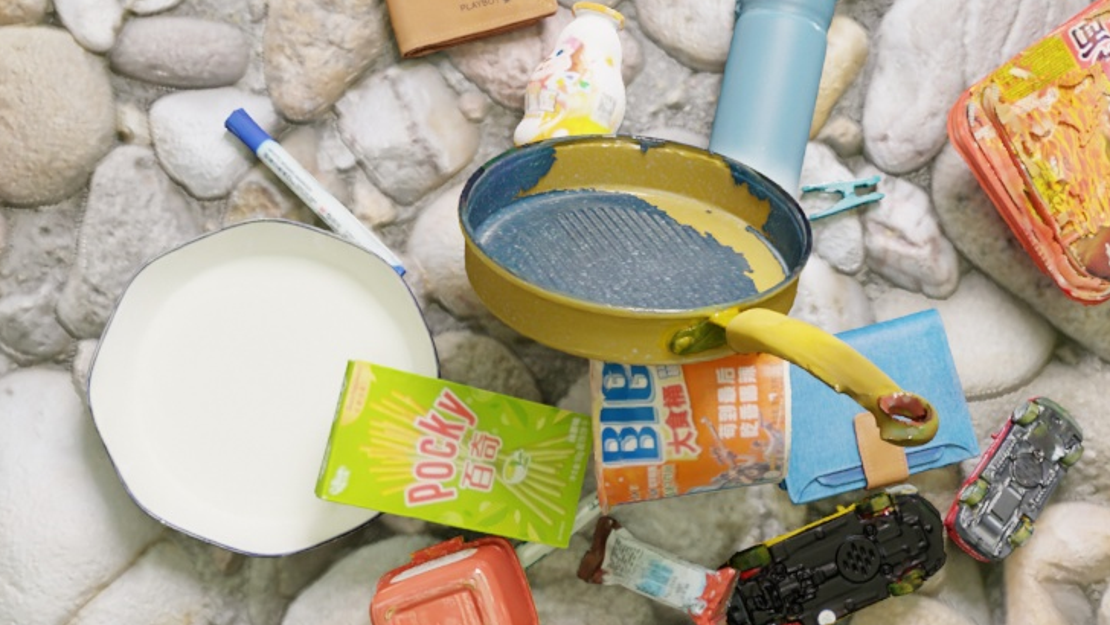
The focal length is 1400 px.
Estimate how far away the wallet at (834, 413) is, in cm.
91.3
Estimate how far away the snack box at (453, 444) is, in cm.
84.6
